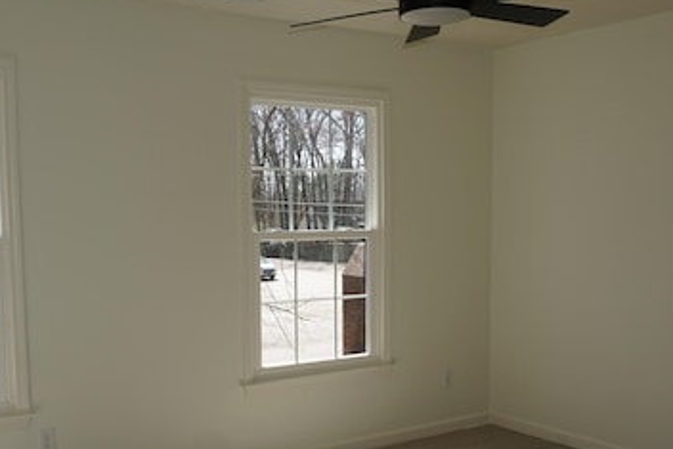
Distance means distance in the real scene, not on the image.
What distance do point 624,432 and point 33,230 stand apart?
358cm

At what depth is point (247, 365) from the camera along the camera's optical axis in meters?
4.57

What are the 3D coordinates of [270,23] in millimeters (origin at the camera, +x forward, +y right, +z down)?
(4657, -379, -1126)

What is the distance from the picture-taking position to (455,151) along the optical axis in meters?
5.51

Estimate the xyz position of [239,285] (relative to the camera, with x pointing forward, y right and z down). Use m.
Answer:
(4.55, -0.55, 0.35)

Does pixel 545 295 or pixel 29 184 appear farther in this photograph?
pixel 545 295

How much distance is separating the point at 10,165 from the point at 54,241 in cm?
42

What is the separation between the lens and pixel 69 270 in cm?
396

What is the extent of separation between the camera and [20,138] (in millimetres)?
3836

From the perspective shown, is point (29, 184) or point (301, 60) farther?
point (301, 60)

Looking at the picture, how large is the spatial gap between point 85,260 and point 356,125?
197cm

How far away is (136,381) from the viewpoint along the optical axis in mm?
4181

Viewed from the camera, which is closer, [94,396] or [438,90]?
[94,396]

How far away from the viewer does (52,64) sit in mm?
3942

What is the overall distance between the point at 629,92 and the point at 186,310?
2847 mm

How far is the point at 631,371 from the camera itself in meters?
4.86

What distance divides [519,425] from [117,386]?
2827 mm

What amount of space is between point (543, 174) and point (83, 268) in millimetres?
3009

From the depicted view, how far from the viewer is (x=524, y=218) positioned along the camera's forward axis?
552 cm

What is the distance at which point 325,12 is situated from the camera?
4.55 meters

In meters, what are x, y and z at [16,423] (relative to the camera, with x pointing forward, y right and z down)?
(3.80, -1.57, 0.97)
